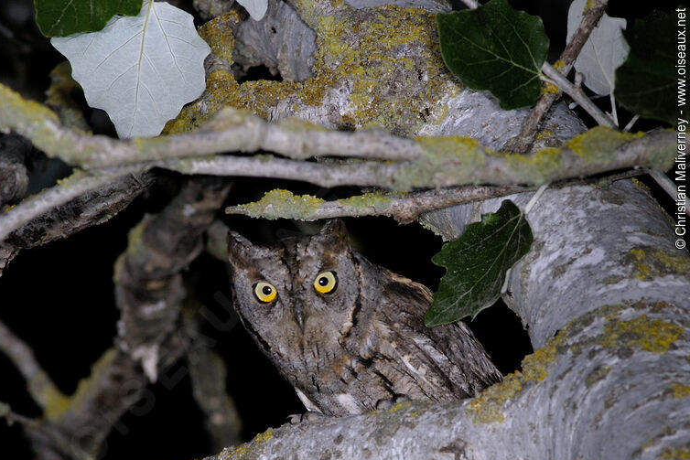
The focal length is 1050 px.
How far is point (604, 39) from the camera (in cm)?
52.6
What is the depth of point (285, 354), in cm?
76.3
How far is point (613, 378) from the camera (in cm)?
41.0
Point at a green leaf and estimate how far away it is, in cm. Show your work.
Pixel: (479, 264)
Opposite edges: (431, 325), (520, 209)
Apparent size = sqrt((520 - 431)**2 + (325 - 209)**2) = 146 px
Real size ~ 6.8 cm
Distance from the camera = focal length * real size / apparent size = 1050 * 6.8 / 146 = 48.9 cm
